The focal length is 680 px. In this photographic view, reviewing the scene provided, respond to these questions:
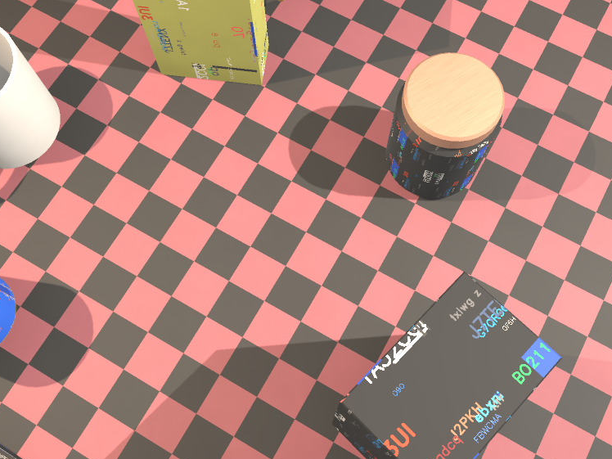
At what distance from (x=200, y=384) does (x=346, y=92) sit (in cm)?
26.7

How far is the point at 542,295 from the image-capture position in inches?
20.41

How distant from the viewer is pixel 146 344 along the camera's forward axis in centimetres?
51.0

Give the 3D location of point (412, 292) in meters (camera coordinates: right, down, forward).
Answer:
(0.081, 0.048, 0.521)

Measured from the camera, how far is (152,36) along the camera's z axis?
0.534 meters

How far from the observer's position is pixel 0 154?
53.5 centimetres

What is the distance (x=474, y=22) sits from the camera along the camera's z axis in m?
0.600

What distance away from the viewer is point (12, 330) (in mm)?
515

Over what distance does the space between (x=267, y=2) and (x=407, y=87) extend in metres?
0.208

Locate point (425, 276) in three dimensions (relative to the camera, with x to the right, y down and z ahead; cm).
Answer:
(9.1, 3.6, 52.5)

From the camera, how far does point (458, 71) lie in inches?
18.38

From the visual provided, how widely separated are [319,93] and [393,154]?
99 millimetres

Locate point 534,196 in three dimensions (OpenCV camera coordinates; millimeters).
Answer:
(182, -26, 545)

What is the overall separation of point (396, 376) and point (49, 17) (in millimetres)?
466

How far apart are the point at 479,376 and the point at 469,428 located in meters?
0.025

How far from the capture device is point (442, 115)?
0.456 metres

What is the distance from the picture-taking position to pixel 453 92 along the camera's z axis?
462 millimetres
